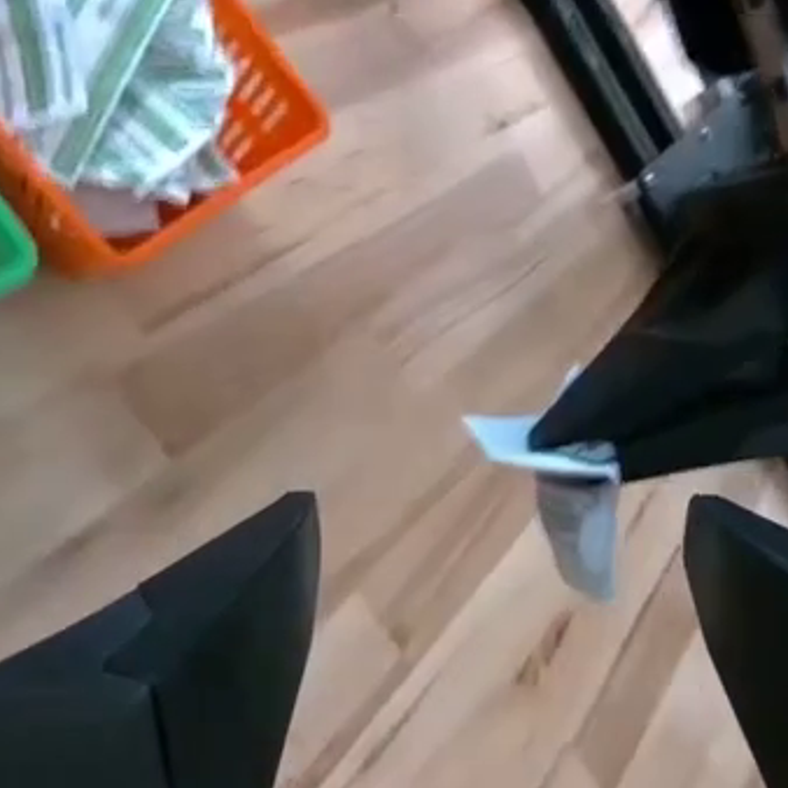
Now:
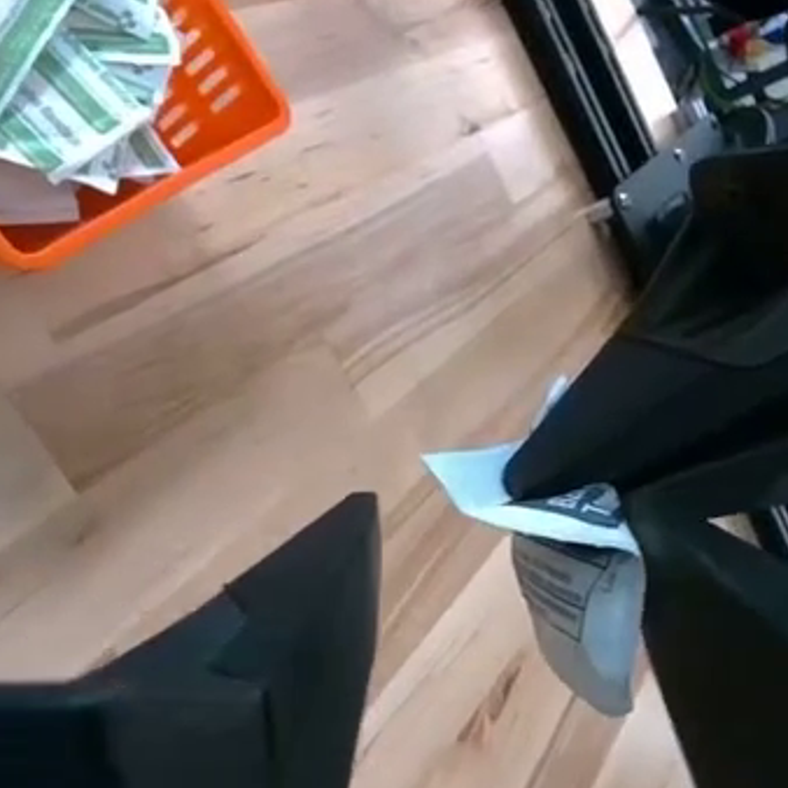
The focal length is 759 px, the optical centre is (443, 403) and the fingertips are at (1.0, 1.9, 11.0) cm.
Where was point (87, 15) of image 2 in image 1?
[159, 54]
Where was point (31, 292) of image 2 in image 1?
[125, 291]
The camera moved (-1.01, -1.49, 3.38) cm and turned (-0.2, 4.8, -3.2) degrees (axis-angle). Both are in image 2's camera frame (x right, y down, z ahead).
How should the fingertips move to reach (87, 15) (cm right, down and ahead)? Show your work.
In image 1: (159, 54)
Lens distortion: small, but the shift is too small to rely on once the turn is undone
Estimated depth: about 21.0 cm
Right of the camera: about -10.0 cm
Down from the camera: about -10.9 cm
Offset = (right, down, depth) - fingertips = (-10.0, -10.9, 21.0) - (1.0, 1.9, 11.0) = (-11.0, -12.8, 10.0) cm
Would closing now pinch that exact spot? no
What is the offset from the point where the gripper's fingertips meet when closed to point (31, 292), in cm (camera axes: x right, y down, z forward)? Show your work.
In image 1: (125, 291)
Lens distortion: small
Corrected for the turn = (125, 291) rotated by (0.2, -4.8, 3.2) degrees = (54, 264)
Disparity in y = 264 - 292 = -28 px
Pixels from centre = 264 - 403 = -139 px
Depth = (focal length * move down - pixels from centre * move ahead) / disparity = (759 * (-1.49) - (-139) * 3.38) / (-28) = (-1130.91 - (-469.82)) / (-28) = -661.09 / (-28) = 23.6 cm
Right of the camera = (x - centre x) * depth / focal length = (31 - 443) * 23.6 / 759 = -12.8 cm
Down from the camera = (y - centre y) * depth / focal length = (292 - 403) * 23.6 / 759 = -3.5 cm
Offset = (right, down, depth) - fingertips = (-12.8, -3.5, 23.6) - (1.0, 1.9, 11.0) = (-13.8, -5.4, 12.6) cm
Would closing now pinch that exact spot? no
